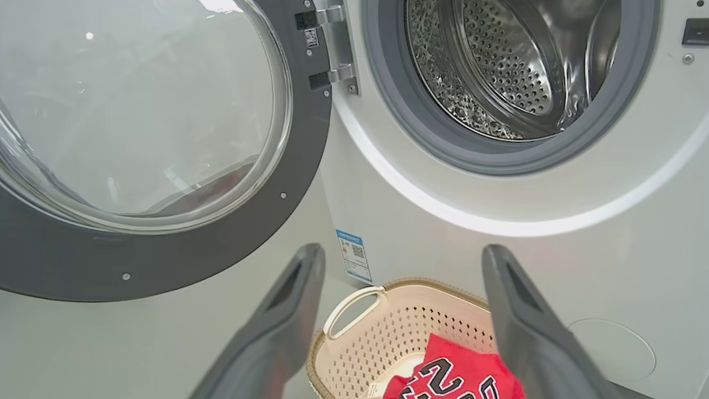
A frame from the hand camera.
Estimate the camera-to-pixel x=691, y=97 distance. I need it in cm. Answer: 32.9
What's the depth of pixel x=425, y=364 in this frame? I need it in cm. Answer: 48.8
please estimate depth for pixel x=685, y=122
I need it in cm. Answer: 33.8
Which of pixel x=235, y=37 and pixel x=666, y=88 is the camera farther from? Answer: pixel x=235, y=37
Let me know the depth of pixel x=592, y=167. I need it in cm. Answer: 40.6
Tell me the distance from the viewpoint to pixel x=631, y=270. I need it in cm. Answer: 40.5
